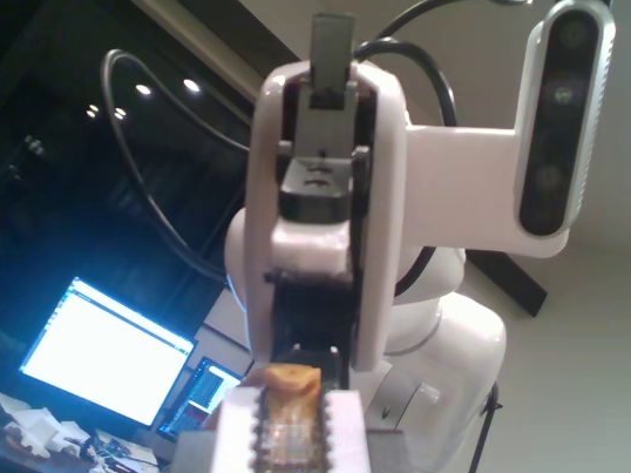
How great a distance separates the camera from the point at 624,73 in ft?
7.243

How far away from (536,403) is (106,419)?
177.2cm

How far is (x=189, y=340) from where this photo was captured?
7.423ft

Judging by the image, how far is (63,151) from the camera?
8.826 feet

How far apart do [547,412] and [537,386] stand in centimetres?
13.2

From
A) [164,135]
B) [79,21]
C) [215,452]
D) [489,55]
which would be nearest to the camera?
[215,452]

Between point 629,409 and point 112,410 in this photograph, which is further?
point 629,409

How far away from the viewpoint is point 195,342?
7.485 ft

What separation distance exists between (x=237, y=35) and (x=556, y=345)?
184.6cm

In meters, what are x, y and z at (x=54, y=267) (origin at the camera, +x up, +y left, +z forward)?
(-0.113, 0.970, 2.663)

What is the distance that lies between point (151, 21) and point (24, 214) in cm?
88.4

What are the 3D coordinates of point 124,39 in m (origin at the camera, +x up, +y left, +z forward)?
(0.757, 0.733, 2.767)

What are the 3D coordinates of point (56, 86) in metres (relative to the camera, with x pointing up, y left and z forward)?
(0.554, 0.955, 2.656)

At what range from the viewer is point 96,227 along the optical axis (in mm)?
2762

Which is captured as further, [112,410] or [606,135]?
[606,135]

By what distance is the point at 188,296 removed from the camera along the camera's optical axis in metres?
2.963

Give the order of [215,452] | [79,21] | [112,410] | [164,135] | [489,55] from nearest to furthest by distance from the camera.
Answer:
[215,452] → [112,410] → [489,55] → [79,21] → [164,135]

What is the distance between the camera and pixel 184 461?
11.7 centimetres

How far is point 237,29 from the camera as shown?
2677mm

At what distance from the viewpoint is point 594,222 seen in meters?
3.022

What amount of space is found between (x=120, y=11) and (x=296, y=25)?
0.677 meters

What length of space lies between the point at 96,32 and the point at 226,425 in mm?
2825

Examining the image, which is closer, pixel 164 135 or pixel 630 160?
pixel 630 160
